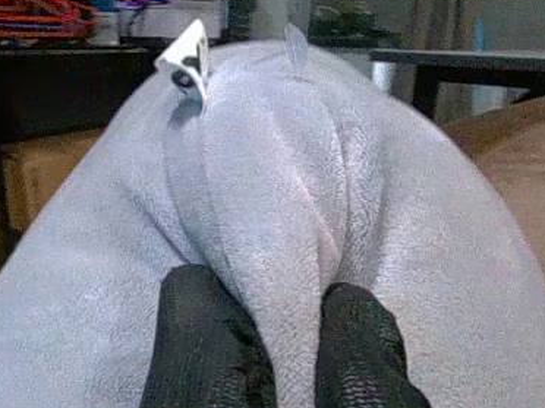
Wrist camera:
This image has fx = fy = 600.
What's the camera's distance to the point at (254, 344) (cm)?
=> 7.1
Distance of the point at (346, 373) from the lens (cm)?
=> 6.8
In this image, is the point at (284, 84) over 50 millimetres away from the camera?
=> Yes
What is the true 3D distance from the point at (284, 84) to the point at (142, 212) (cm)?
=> 3.9
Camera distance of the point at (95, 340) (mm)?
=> 100
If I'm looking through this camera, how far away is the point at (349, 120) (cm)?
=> 12.2
